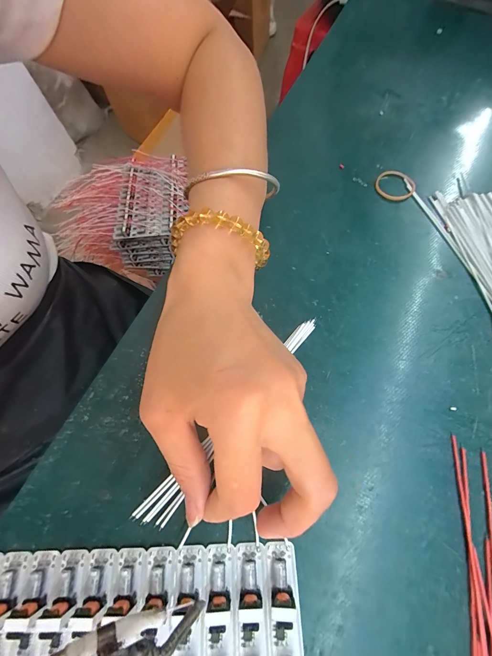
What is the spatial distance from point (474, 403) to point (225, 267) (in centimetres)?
16.3

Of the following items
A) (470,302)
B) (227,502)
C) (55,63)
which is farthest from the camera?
(55,63)

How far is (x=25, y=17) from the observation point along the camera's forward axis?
161 millimetres

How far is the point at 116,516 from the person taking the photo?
15.2 centimetres

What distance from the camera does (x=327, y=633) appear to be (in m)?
0.131

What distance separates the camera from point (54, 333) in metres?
0.291

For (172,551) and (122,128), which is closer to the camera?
(172,551)

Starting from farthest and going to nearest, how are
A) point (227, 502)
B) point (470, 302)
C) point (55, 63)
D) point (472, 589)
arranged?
point (55, 63)
point (470, 302)
point (472, 589)
point (227, 502)

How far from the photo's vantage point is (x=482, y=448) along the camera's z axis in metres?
0.156

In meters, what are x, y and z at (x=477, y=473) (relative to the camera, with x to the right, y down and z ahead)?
(0.124, 0.078, 0.152)

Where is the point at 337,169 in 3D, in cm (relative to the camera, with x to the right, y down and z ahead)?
(7.6, -13.2, 23.6)

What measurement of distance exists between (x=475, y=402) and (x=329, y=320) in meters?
0.094

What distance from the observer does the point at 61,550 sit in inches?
5.82

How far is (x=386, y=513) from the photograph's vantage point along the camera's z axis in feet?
0.486

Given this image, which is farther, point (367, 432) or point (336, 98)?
point (336, 98)

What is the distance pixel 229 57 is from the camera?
0.199 metres

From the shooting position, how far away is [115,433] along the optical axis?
0.169 m

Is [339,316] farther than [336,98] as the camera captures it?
No

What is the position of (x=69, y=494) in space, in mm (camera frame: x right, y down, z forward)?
(-98, 93, 158)

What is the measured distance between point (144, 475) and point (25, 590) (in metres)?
0.074

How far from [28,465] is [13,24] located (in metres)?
0.339

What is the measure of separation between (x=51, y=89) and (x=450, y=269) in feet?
1.236
